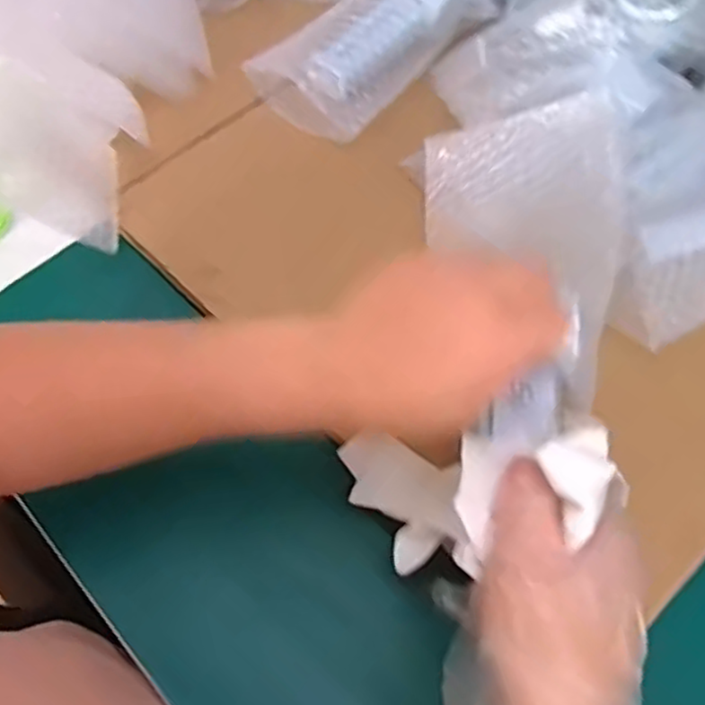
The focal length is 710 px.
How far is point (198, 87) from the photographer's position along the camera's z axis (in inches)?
22.38

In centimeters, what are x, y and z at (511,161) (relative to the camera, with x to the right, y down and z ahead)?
(9.8, -12.2, 46.8)

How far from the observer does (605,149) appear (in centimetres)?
44.0

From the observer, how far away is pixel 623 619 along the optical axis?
31.1 cm

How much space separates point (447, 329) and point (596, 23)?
0.329m

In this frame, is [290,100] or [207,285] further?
[290,100]

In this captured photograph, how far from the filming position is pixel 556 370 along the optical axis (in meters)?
0.373

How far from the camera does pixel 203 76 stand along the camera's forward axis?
57.3 centimetres

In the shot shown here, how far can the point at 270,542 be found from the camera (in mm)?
411

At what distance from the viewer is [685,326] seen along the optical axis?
1.510 feet

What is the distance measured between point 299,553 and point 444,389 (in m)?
0.145

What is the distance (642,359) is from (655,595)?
0.460 feet

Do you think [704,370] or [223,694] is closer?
[223,694]

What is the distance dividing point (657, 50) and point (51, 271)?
0.476 meters

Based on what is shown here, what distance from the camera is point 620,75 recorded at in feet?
1.728

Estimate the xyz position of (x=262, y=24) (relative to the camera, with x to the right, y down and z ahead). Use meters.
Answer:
(-0.079, -0.284, 0.606)

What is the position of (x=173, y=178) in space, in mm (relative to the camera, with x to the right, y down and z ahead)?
(-138, -134, 529)

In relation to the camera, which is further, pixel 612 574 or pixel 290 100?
pixel 290 100

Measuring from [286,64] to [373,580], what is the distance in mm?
390

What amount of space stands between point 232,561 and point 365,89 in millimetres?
368

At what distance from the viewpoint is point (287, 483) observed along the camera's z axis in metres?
0.419

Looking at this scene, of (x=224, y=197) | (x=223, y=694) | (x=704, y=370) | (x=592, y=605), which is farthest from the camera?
(x=224, y=197)

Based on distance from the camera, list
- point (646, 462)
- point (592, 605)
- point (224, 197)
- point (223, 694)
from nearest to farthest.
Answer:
point (592, 605)
point (223, 694)
point (646, 462)
point (224, 197)
